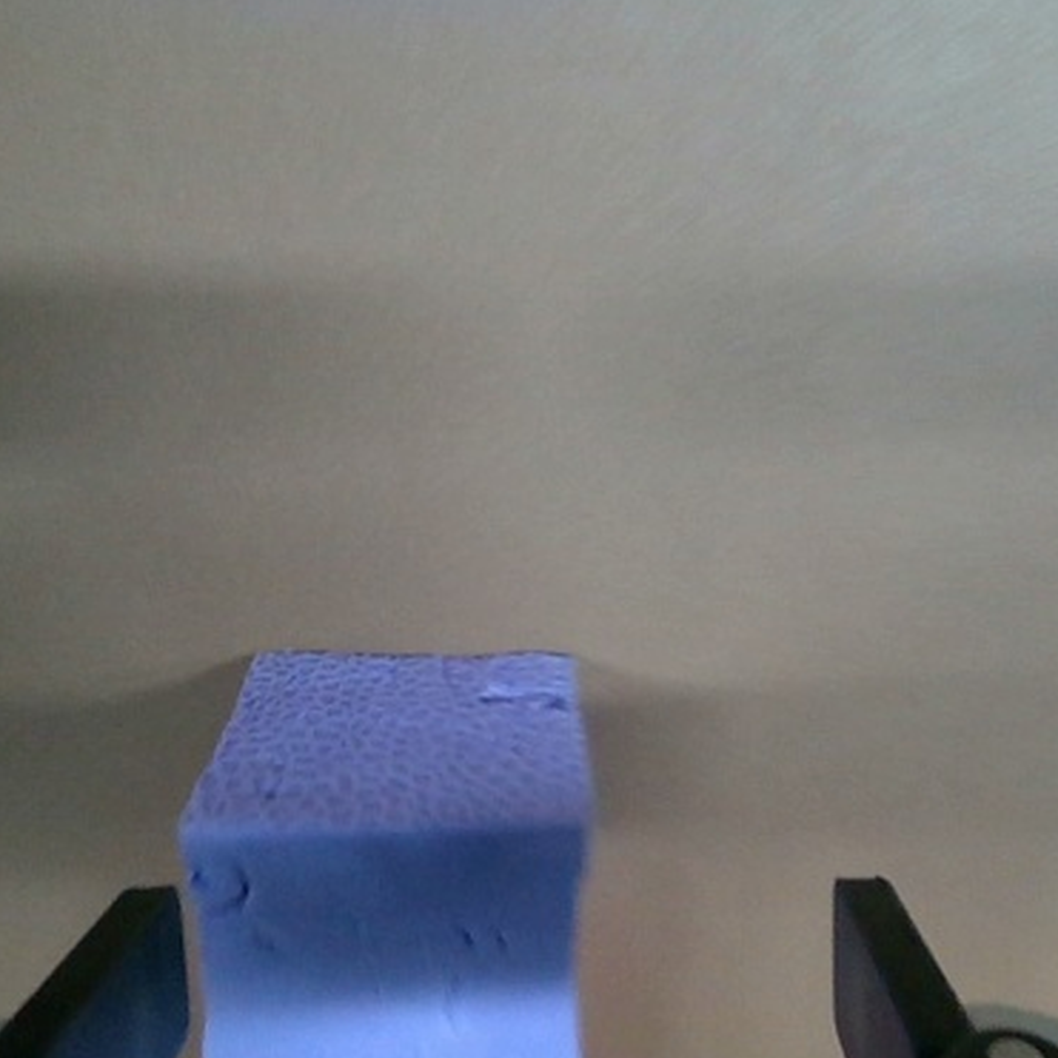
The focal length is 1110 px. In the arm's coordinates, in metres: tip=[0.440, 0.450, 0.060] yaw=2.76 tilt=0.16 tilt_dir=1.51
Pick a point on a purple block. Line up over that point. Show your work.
Purple block: pixel (394, 933)
Going straight down, the gripper lands at: (513, 896)
Gap right in the picture ≈ -0.017 m
Gap up in the picture ≈ 0.002 m
Picture right, in the arm's axes = (cos(yaw), sin(yaw)) = (cos(2.76), sin(2.76)) = (-0.928, 0.372)
Picture up, in the arm's axes = (-sin(yaw), cos(yaw)) = (-0.372, -0.928)
Move = gap right × picture right + gap up × picture up = -0.017 × (-0.928, 0.372) + 0.002 × (-0.372, -0.928) = (0.015, -0.008) m
New position = tip + move = (0.440, 0.450) + (0.015, -0.008) = (0.455, 0.442) m
Length of the move = √(0.015² + (-0.008)²) = 0.017 m
Lined up to begin with (within 0.02 m)? 0.017 < 0.02, so yes
